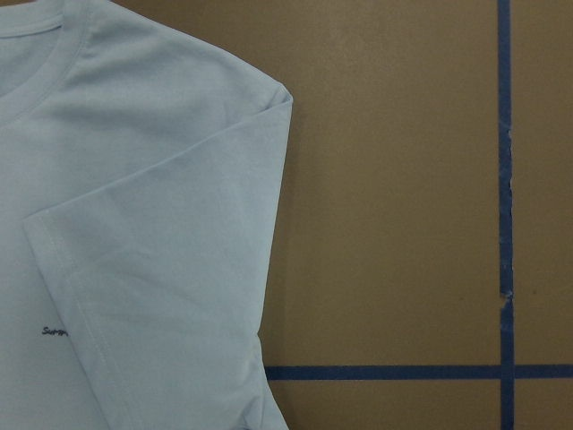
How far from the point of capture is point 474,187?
0.992 ft

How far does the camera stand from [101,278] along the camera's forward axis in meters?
0.279

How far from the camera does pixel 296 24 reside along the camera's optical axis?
0.303 metres

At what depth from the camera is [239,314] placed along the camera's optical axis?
283 mm

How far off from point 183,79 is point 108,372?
0.678 ft

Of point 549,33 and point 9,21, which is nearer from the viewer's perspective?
point 9,21

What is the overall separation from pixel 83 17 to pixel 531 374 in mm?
408

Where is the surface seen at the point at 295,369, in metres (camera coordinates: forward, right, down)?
(0.286, 0.005, 0.108)

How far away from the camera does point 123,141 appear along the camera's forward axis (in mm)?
290

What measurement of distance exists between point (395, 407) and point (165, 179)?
0.740ft

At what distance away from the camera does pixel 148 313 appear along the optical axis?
278 millimetres

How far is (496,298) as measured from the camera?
29.8 centimetres

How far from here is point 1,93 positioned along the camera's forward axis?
0.287m

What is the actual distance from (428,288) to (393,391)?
0.251ft

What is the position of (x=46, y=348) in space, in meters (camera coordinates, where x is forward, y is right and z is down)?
(0.275, -0.161, 0.090)

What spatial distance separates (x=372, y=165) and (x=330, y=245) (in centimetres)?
6.5

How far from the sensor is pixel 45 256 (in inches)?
10.94

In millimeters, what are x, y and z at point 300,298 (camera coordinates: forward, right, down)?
(290, 9, 60)

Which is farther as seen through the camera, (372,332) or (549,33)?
(549,33)

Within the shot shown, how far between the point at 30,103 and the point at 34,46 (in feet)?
0.136
